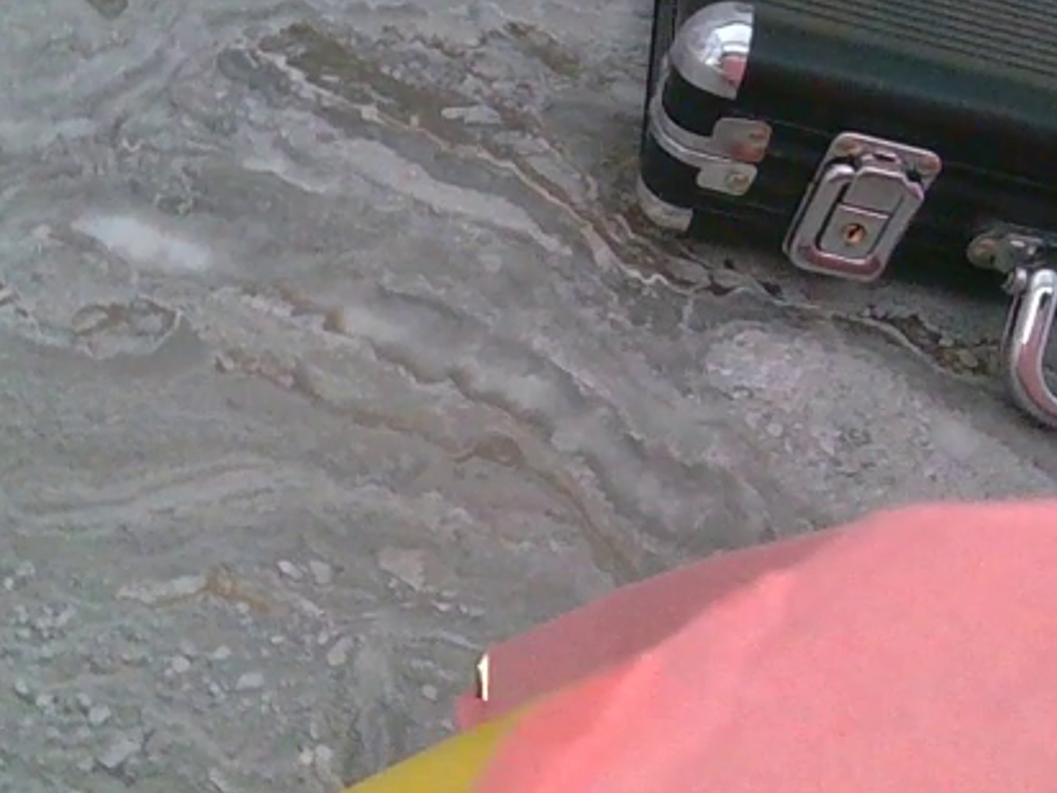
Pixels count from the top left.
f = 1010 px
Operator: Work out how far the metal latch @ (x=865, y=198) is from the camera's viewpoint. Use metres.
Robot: 0.239 m
